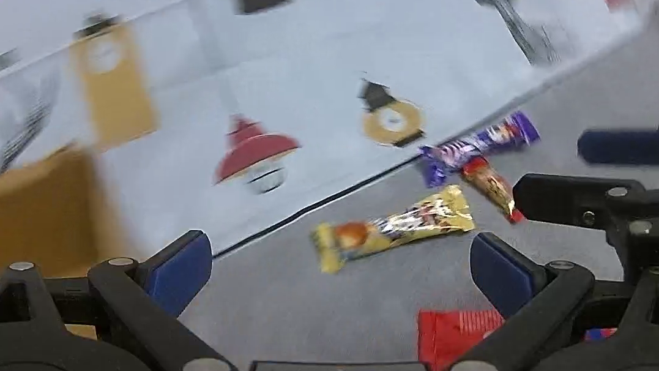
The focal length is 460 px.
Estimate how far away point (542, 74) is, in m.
0.502
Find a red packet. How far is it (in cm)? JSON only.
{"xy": [454, 334], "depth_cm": 27.4}
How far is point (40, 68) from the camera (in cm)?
35.2
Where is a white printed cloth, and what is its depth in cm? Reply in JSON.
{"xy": [295, 37], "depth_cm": 44.0}
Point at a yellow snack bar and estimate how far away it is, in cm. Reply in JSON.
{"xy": [393, 227], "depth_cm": 34.5}
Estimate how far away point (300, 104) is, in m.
0.426
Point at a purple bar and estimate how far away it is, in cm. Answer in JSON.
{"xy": [478, 147], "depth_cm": 39.4}
